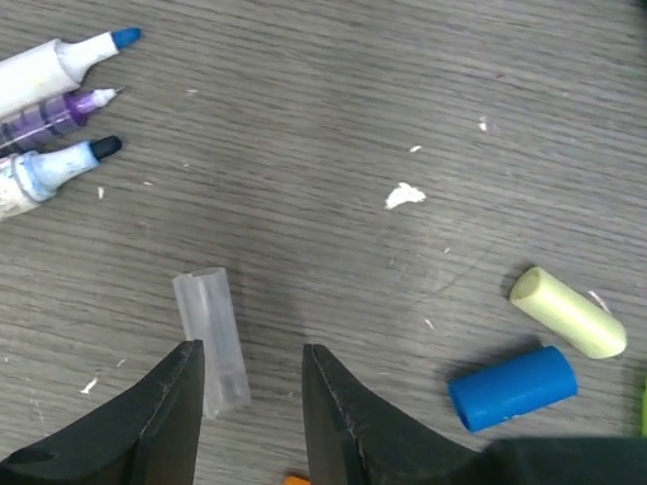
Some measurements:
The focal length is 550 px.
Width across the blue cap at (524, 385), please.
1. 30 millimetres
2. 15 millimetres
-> 2
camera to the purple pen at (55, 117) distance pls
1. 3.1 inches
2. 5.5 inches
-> 2
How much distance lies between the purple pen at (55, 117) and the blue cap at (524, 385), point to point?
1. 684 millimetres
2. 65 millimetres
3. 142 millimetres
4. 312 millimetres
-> 3
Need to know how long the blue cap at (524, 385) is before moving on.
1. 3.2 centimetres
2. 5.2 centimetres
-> 1
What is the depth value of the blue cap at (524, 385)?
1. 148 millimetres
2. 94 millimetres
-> 1
